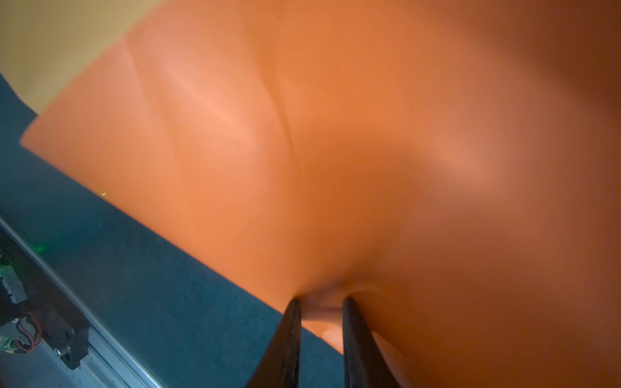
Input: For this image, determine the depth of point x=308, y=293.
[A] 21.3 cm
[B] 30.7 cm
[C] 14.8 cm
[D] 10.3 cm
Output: [D] 10.3 cm
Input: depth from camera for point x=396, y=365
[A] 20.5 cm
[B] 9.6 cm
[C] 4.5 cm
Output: [B] 9.6 cm
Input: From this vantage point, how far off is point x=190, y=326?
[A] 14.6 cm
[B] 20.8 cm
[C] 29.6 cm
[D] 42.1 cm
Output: [A] 14.6 cm
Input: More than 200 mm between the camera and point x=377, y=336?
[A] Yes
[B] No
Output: [B] No
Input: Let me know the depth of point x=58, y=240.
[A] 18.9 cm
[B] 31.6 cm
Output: [A] 18.9 cm
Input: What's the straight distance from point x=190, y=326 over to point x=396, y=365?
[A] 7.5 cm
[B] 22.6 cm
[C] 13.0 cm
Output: [C] 13.0 cm
